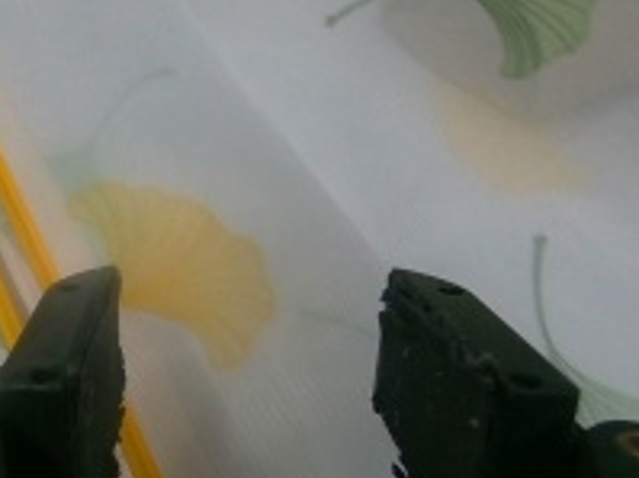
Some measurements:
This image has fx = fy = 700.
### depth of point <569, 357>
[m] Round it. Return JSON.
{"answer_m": 0.16}

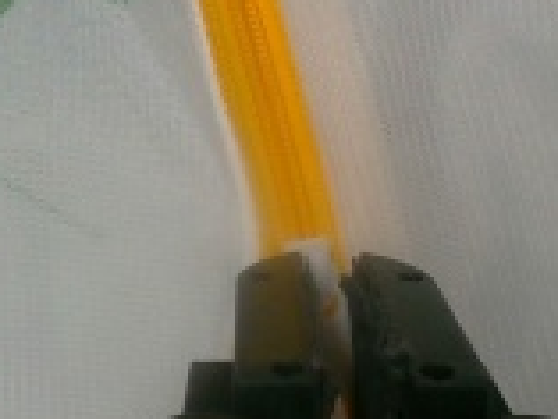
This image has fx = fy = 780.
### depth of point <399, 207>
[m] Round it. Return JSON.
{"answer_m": 0.13}

